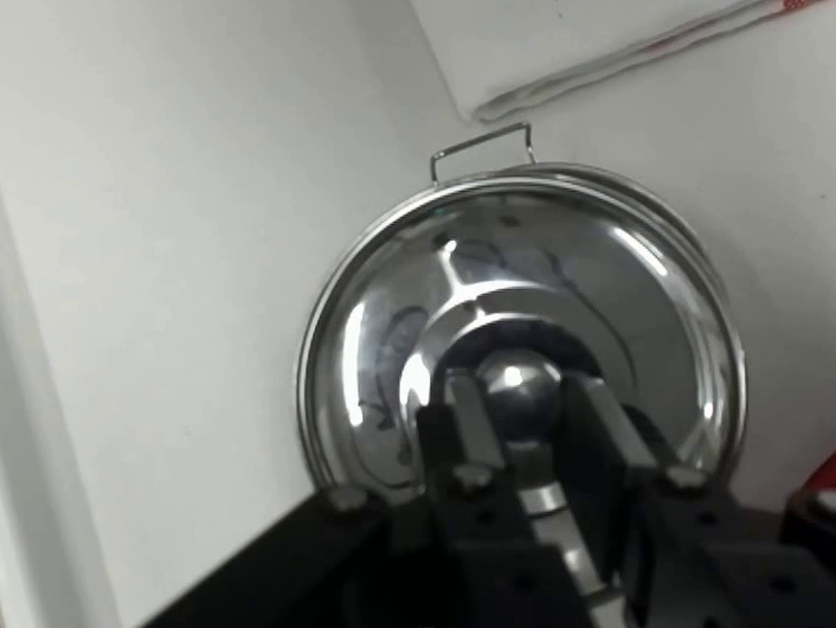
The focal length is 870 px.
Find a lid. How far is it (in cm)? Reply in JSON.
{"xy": [533, 264], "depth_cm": 19.4}
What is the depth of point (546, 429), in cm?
17.6
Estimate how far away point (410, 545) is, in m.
0.120
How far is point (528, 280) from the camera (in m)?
0.192
